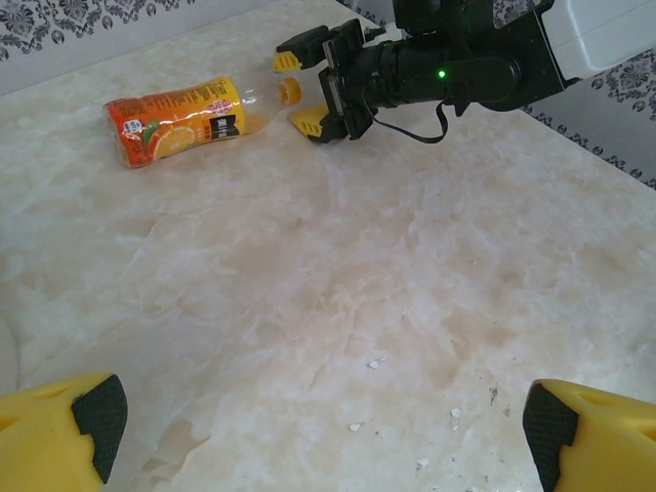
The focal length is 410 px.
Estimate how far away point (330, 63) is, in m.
0.381
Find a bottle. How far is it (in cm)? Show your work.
Position in the image: (156, 127)
Endpoints: (198, 85), (215, 140)
Apparent span = √((215 - 198)² + (140 - 85)²) = 58 px
Actual span ≈ 5.5 cm
Depth = focal length · actual span / apparent span = 410 · 5.5 / 58 = 38.9 cm
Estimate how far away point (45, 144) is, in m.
0.410
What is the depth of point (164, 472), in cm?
26.6
